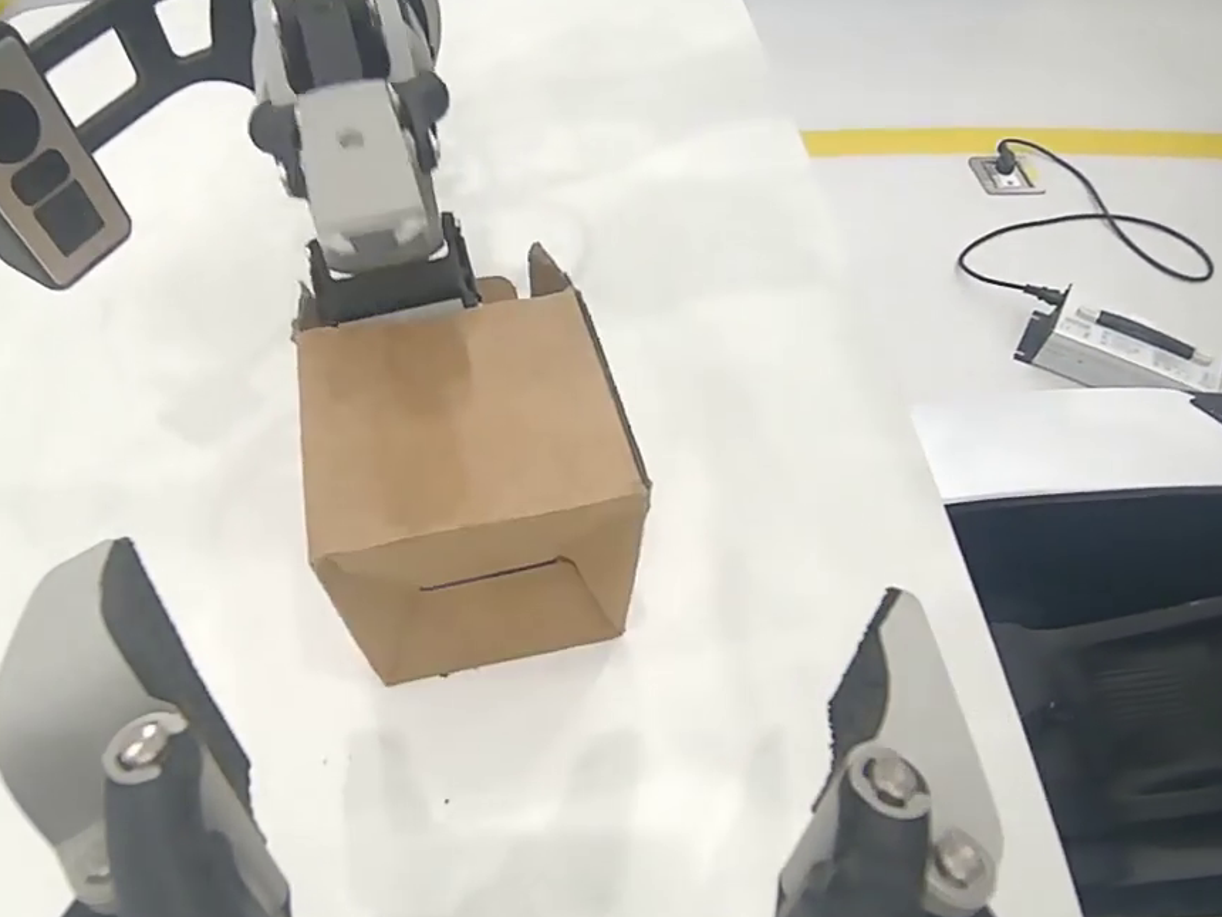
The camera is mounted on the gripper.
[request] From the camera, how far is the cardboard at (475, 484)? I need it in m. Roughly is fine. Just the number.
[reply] 0.16
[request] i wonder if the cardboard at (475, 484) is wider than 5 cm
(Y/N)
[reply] Y
